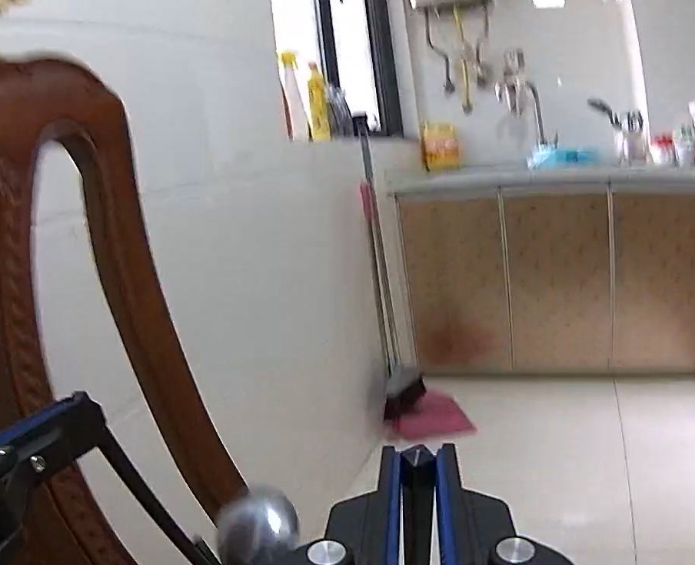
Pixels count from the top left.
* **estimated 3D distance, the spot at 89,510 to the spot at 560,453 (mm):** 1274
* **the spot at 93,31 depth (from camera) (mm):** 591
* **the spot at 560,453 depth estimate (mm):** 1193
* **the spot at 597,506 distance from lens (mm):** 951
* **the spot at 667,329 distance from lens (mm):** 1380
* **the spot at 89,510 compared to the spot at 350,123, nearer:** spot at 89,510
